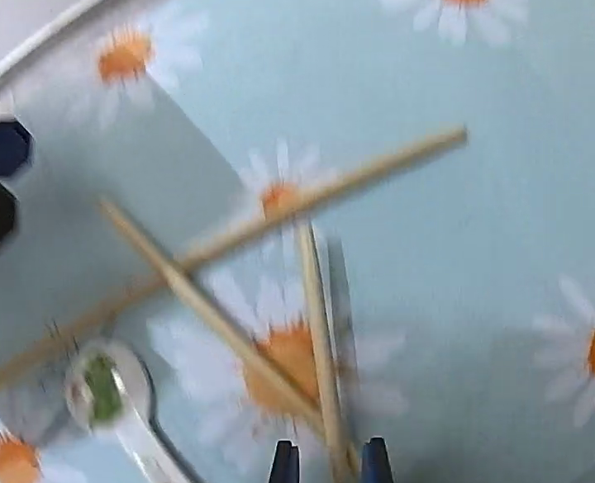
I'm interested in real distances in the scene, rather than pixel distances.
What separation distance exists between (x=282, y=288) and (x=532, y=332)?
0.078 metres

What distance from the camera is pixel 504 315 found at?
143 millimetres

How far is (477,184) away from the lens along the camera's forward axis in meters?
0.155

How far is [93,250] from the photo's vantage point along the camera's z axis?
16.2cm

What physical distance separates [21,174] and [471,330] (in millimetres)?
170

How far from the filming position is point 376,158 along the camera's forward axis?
160 millimetres

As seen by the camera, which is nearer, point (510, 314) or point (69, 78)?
point (510, 314)

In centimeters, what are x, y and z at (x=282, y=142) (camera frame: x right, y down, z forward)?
(-0.5, -3.3, 16.5)

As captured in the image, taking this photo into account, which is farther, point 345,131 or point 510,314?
point 345,131

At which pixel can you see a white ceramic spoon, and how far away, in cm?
(133, 413), 14.4 cm

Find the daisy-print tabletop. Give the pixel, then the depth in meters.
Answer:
[496,248], 0.149 meters

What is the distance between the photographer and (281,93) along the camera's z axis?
0.170m

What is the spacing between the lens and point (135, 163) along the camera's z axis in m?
0.169

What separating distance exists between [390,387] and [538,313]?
0.052m

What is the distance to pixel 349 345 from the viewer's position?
146mm

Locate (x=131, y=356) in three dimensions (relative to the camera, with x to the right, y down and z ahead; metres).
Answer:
(-0.052, 0.034, 0.150)

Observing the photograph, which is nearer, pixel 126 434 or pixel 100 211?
pixel 126 434

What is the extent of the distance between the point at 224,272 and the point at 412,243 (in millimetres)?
58

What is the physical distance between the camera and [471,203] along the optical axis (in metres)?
0.153
